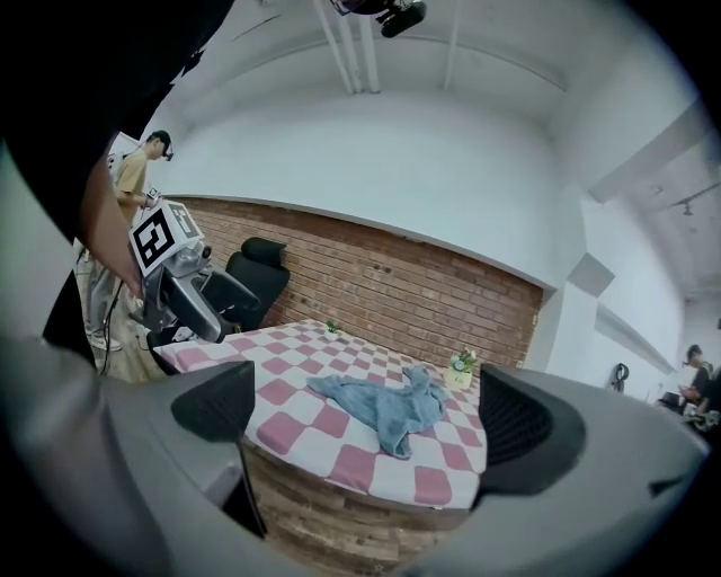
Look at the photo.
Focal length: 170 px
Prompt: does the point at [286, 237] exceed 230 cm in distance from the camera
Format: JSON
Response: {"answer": false}

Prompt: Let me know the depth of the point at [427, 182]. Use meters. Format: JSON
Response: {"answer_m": 0.897}

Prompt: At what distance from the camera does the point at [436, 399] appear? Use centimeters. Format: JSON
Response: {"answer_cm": 45.2}

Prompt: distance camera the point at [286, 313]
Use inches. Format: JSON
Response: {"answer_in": 43.8}

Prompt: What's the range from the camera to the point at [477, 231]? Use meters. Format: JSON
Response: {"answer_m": 0.824}

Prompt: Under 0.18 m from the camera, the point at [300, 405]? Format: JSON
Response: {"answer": false}

